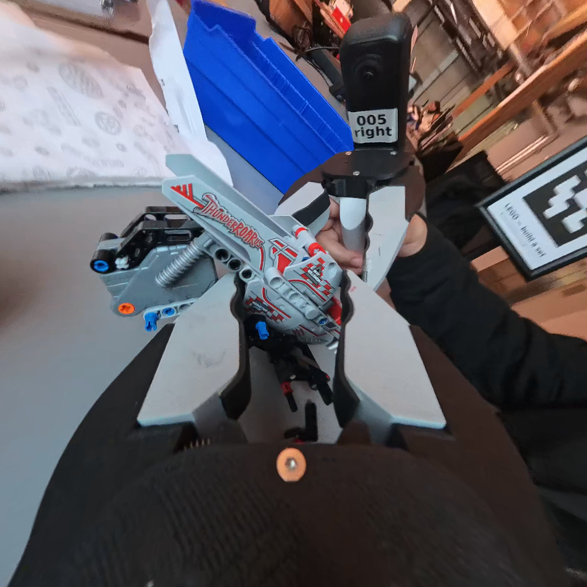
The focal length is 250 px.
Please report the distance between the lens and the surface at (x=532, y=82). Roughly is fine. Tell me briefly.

Somewhere near 254 cm.

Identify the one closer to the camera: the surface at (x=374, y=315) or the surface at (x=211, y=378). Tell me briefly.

The surface at (x=211, y=378), I think.

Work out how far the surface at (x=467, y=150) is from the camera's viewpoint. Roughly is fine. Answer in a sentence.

It's about 302 cm away.

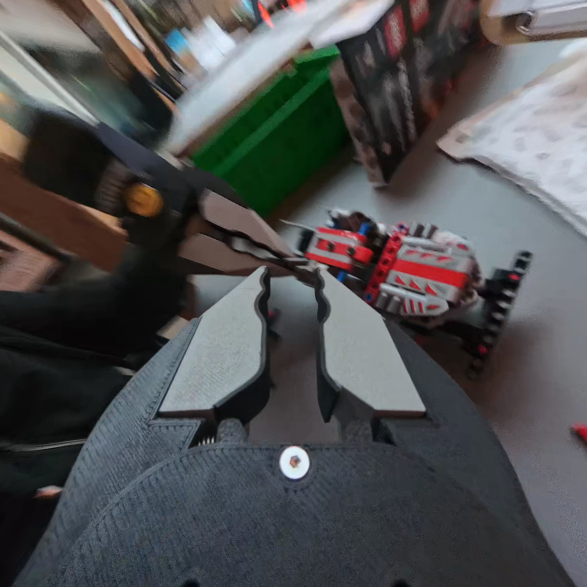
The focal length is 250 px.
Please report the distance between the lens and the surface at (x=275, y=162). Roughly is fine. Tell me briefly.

Somewhere near 37 cm.

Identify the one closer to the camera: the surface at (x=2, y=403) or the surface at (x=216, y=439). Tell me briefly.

The surface at (x=216, y=439), I think.

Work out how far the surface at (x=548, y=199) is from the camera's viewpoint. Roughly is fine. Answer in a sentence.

It's about 20 cm away.

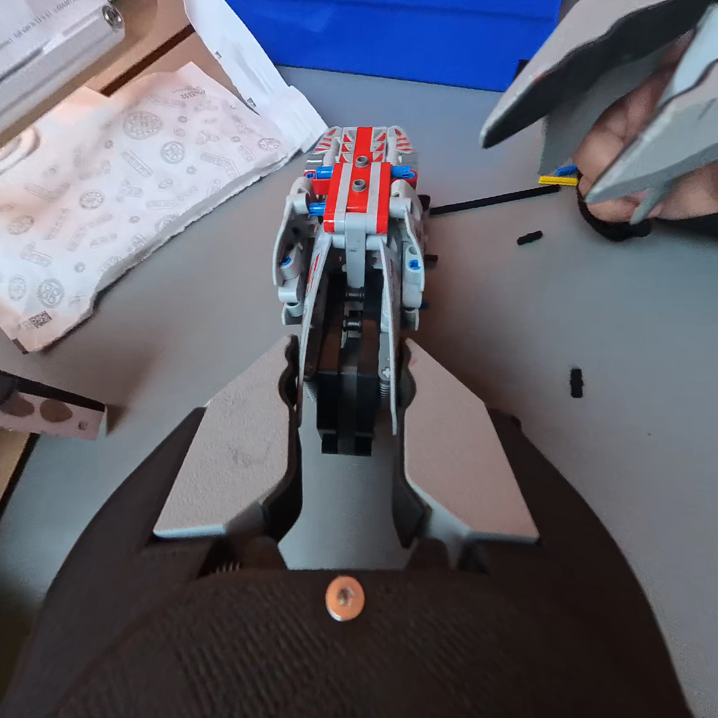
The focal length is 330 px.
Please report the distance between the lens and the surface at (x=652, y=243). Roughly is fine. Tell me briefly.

Somewhere near 23 cm.

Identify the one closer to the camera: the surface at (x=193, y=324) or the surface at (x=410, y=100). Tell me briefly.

The surface at (x=193, y=324), I think.

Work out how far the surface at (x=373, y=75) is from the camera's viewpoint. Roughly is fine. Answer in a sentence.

It's about 32 cm away.

